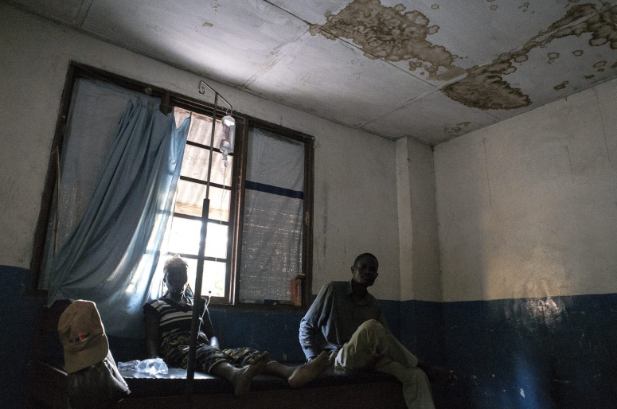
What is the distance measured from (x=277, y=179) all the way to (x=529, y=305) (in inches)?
107

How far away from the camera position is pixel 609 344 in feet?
11.7

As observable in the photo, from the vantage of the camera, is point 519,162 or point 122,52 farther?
point 519,162

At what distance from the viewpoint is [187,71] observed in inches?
156

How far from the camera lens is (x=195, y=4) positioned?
3161mm

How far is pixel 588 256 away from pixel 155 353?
12.0 feet

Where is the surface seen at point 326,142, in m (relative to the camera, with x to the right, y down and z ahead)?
(0.19, -0.67, 4.76)

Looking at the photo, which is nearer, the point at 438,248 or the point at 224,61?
the point at 224,61

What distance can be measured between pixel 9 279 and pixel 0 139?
946 millimetres

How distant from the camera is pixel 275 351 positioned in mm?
3804

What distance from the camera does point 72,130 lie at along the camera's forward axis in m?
3.27

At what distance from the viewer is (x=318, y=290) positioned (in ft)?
14.0

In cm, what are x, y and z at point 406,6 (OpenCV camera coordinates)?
(70, -142, 317)

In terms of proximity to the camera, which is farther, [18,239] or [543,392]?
[543,392]

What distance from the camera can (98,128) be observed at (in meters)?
3.38

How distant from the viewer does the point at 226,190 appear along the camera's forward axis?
4001 millimetres

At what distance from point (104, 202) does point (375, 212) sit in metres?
2.82

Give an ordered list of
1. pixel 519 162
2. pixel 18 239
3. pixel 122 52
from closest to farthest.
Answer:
pixel 18 239 → pixel 122 52 → pixel 519 162

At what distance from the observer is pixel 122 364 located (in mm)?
2564

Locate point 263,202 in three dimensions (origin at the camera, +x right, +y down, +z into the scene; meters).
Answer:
(-0.42, -0.02, 4.16)

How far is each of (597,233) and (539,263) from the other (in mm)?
577

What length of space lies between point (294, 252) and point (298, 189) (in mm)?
650

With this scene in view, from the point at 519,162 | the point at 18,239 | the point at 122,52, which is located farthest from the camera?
the point at 519,162
